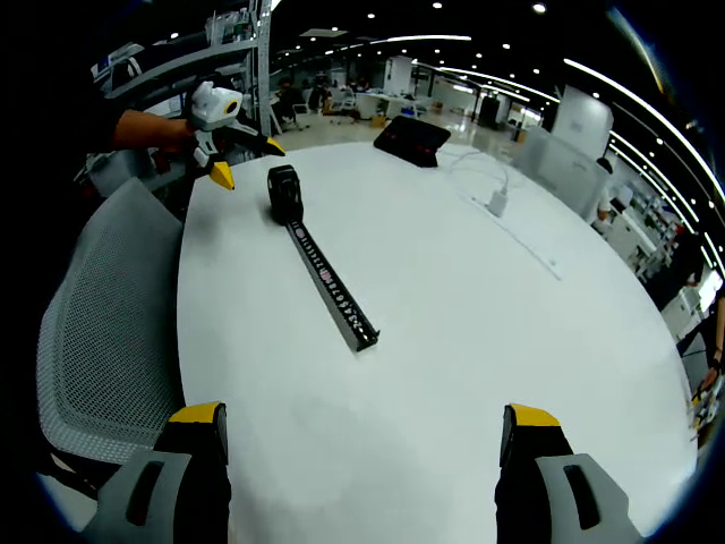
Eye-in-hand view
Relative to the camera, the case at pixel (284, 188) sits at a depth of 32.7 cm.
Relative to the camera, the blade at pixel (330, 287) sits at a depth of 27.0 cm.
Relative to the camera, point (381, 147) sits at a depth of 67.4 cm.
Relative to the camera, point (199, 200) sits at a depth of 42.0 cm.
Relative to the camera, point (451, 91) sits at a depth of 389.7 cm.
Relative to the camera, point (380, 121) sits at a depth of 353.8 cm.
